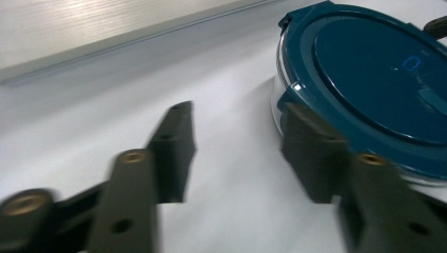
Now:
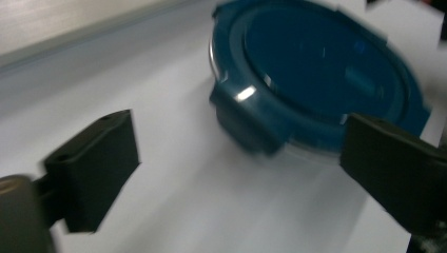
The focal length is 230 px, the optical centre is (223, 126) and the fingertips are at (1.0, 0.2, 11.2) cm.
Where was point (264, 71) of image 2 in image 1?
[333, 79]
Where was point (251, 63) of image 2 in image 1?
[322, 72]
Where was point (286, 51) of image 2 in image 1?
[355, 61]
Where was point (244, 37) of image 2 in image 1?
[314, 46]
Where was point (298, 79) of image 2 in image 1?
[368, 90]
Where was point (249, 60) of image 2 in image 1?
[320, 69]
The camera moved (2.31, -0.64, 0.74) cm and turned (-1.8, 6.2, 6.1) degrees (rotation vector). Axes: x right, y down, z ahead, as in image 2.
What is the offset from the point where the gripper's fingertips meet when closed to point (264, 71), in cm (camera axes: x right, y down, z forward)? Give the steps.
Match in image 1: (333, 79)
Lens distortion: small
With the camera's turn undone = (333, 79) rotated by (1.8, -6.2, -6.1) degrees = (299, 64)
Shift in x = 299 - 264 = 35 px
Pixels from centre = 299 - 223 = 76 px
Depth = (focal length × move right - pixels from centre × move ahead) / shift = (230 × 2.31 - 76 × 0.74) / 35 = (531.3 - 56.24) / 35 = 475.06 / 35 = 13.6 cm
Right of the camera = (x - centre x) × depth / focal length = (264 - 223) × 13.6 / 230 = 2.4 cm
Down from the camera = (y - centre y) × depth / focal length = (71 - 126) × 13.6 / 230 = -3.3 cm
Offset = (right, down, depth) - fingertips = (2.4, -3.3, 13.6) - (1.0, 0.2, 11.2) = (1.4, -3.5, 2.4) cm
Would closing now pinch that exact spot? no
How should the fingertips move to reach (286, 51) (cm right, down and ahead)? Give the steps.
Match in image 1: (355, 61)
Lens distortion: small
With the camera's turn undone = (355, 61) rotated by (1.8, -6.2, -6.1) degrees = (317, 45)
Shift in x = 317 - 286 = 31 px
Pixels from centre = 317 - 223 = 94 px
Depth = (focal length × move right - pixels from centre × move ahead) / shift = (230 × 2.31 - 94 × 0.74) / 31 = (531.3 - 69.56) / 31 = 461.74 / 31 = 14.9 cm
Right of the camera = (x - centre x) × depth / focal length = (286 - 223) × 14.9 / 230 = 4.1 cm
Down from the camera = (y - centre y) × depth / focal length = (51 - 126) × 14.9 / 230 = -4.9 cm
Offset = (right, down, depth) - fingertips = (4.1, -4.9, 14.9) - (1.0, 0.2, 11.2) = (3.1, -5.1, 3.7) cm
Would closing now pinch that exact spot? no
